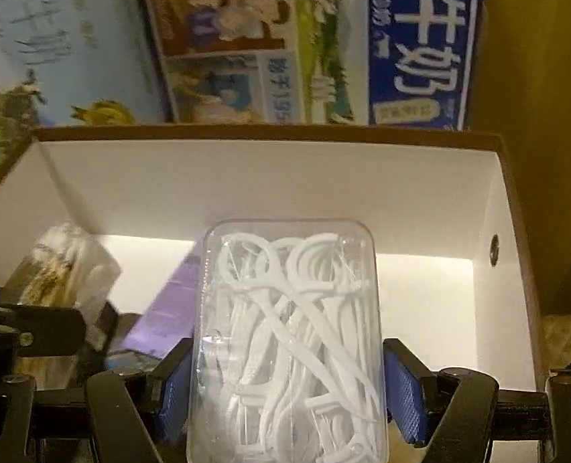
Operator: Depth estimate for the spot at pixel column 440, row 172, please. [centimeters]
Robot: 31.1 centimeters
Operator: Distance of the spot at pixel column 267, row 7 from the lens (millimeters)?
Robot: 378 millimeters
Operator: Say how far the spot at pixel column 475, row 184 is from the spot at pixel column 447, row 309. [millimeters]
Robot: 91 millimeters
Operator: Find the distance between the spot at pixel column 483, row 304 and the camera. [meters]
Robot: 0.311 meters
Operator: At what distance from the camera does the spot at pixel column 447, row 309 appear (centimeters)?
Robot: 34.0 centimeters
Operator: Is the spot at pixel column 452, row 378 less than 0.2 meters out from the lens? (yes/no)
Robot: yes
